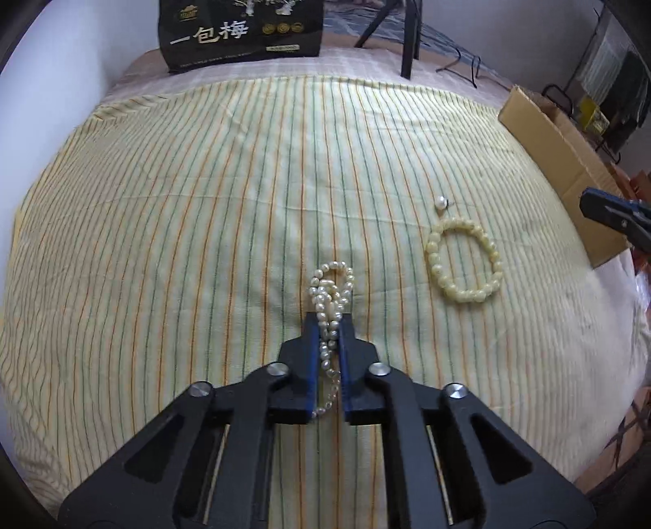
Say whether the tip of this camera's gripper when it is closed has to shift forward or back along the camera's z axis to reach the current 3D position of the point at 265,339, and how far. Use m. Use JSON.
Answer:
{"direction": "back", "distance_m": 0.018}

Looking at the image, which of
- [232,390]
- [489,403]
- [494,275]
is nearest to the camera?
[232,390]

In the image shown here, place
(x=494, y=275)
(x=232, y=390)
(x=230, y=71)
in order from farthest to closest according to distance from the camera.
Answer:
(x=230, y=71), (x=494, y=275), (x=232, y=390)

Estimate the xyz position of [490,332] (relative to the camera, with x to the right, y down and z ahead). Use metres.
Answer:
(0.100, 0.046, 0.125)

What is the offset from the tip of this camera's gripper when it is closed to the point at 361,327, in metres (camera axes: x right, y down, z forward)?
(0.018, 0.000, -0.010)

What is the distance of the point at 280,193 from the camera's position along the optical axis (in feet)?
0.492

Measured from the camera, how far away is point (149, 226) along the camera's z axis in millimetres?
129

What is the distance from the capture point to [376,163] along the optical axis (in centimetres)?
17.3

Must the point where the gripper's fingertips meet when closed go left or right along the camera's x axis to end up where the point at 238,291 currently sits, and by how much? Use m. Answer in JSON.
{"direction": "left", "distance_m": 0.044}

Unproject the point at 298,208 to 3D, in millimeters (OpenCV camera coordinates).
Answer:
(-17, -29, 146)

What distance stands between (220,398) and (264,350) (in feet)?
0.148

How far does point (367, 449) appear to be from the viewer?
94mm

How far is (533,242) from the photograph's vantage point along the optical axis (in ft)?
0.527

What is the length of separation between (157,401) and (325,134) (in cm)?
21.1

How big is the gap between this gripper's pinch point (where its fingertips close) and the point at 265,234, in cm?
5.8

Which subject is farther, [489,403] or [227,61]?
[227,61]

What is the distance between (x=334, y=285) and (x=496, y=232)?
13.2 cm

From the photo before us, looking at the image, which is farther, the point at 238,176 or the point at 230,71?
the point at 230,71

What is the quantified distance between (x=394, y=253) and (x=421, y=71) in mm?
352

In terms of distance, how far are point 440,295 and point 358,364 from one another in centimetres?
7.5

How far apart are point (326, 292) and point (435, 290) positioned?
63 mm

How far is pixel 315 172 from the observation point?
0.161 metres

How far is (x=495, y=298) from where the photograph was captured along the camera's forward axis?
13.5cm

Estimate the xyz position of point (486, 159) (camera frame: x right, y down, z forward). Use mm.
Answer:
(161, -98, 200)

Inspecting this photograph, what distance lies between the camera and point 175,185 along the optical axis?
5.66 inches

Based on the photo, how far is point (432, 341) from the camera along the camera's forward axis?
12.1cm

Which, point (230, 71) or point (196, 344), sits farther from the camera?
point (230, 71)
